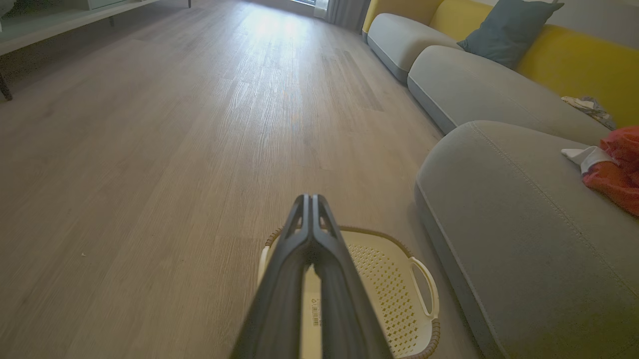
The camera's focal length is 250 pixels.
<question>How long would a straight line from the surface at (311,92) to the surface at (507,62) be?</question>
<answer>About 1.24m</answer>
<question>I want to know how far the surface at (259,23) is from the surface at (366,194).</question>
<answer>About 2.16m</answer>
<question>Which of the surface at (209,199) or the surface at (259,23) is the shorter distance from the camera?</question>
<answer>The surface at (209,199)</answer>
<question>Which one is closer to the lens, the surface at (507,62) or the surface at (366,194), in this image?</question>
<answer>The surface at (366,194)</answer>
